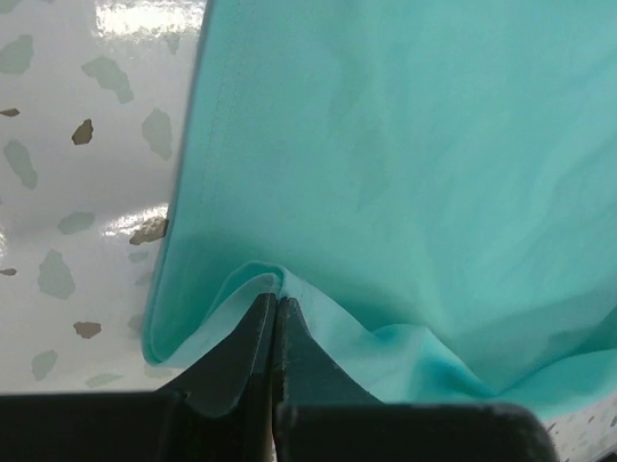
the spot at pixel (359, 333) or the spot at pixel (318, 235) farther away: The spot at pixel (359, 333).
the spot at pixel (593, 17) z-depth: 10.4 in.
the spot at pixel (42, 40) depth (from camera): 5.7 in.
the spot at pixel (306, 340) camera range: 3.9 in.
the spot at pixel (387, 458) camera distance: 1.2 in.
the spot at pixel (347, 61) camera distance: 7.9 in.
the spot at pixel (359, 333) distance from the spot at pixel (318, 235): 3.0 in.
